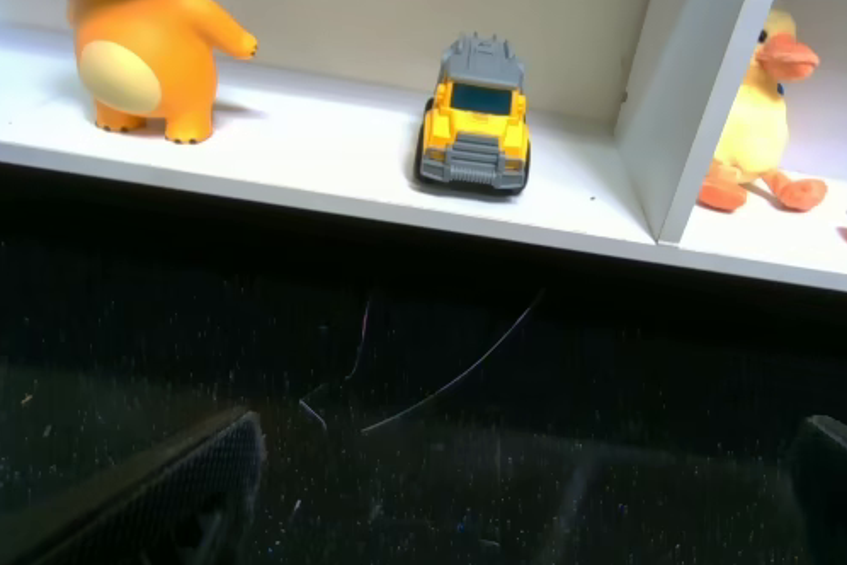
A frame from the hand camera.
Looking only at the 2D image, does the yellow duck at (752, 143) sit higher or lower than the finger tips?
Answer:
higher
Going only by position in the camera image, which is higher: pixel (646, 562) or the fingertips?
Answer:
the fingertips
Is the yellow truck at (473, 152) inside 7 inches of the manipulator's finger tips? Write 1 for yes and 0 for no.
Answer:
0
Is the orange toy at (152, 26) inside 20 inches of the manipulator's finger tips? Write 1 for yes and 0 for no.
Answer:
1
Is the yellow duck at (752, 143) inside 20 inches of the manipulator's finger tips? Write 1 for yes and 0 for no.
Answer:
1
